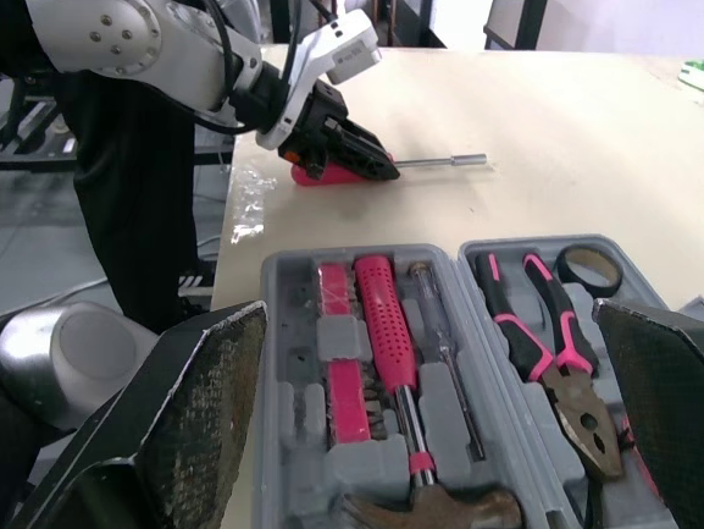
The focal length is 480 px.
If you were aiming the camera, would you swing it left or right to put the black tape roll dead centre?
Right.
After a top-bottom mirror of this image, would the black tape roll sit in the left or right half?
Right.
